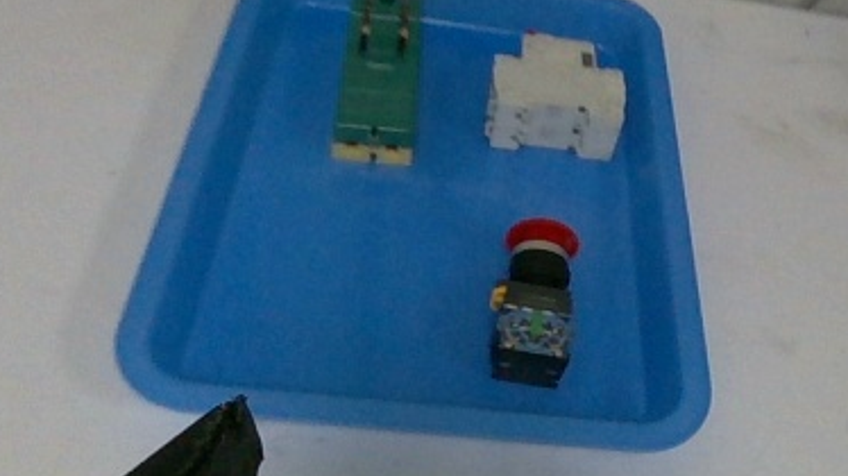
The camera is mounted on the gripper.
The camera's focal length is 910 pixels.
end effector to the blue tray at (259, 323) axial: 10.4 inches
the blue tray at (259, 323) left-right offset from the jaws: 5.3 inches to the left
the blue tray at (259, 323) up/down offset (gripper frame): 7.2 inches down
